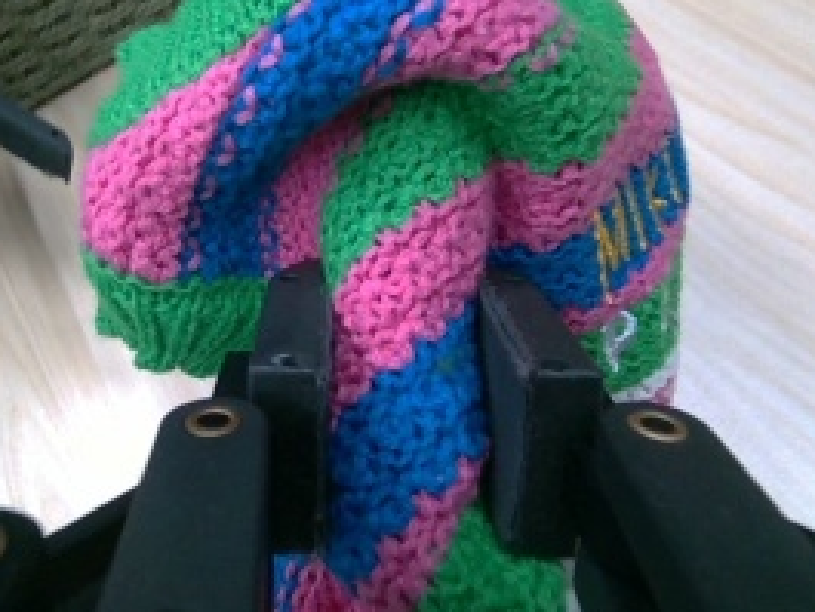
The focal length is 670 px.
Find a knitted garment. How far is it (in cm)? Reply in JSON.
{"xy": [385, 115], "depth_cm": 8.9}
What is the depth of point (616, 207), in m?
0.092
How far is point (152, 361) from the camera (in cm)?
11.6
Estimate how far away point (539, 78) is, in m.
0.080
